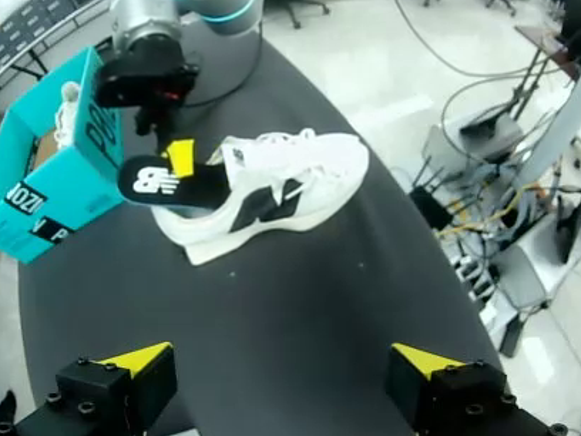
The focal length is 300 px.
Between pixel (257, 203) and pixel (341, 23), what's closest to the camera?
Options: pixel (341, 23) | pixel (257, 203)
pixel (257, 203)
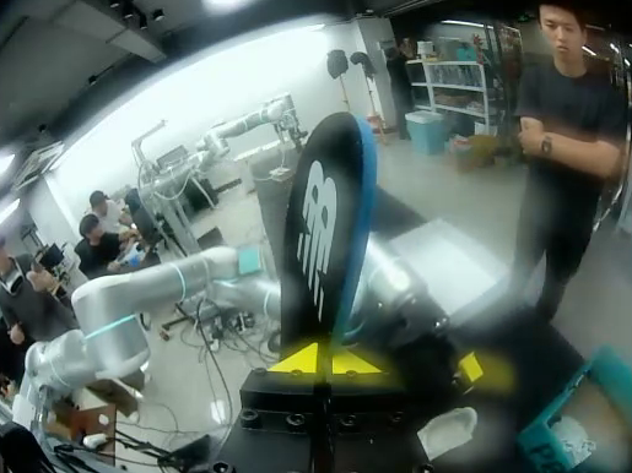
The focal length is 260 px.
Between pixel (443, 64) and pixel (491, 284), what's closest to the camera?
Options: pixel (443, 64) | pixel (491, 284)
pixel (491, 284)
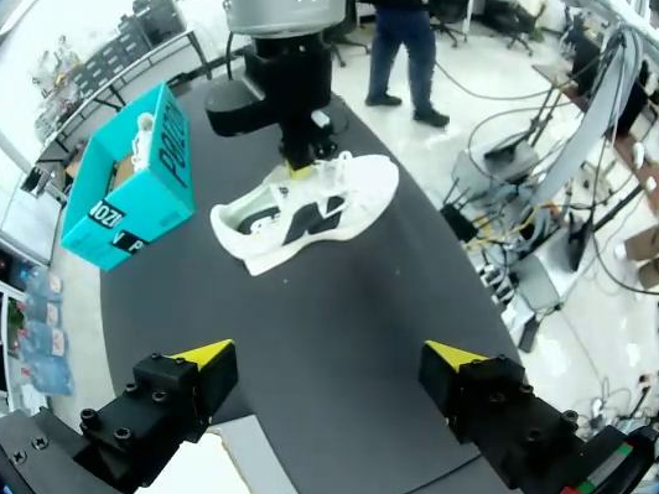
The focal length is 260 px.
Between pixel (148, 202) and pixel (394, 388), what's closest to the camera?
Options: pixel (394, 388) | pixel (148, 202)
pixel (394, 388)
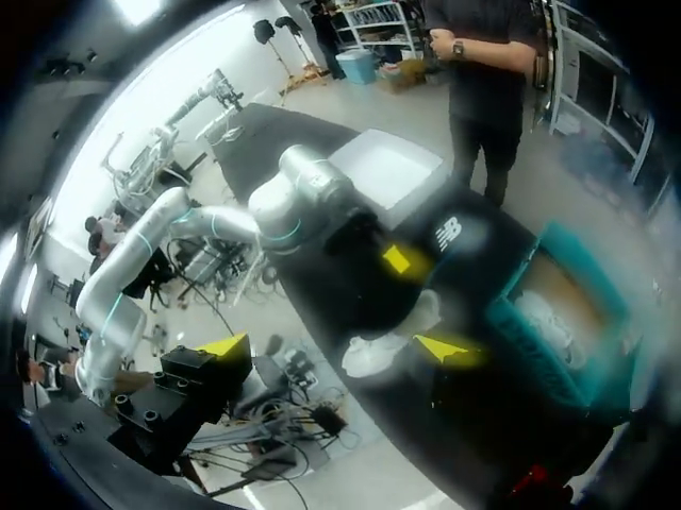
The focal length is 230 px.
Between pixel (324, 205) and pixel (260, 392), what's closest to the camera?
Options: pixel (324, 205) | pixel (260, 392)
pixel (324, 205)
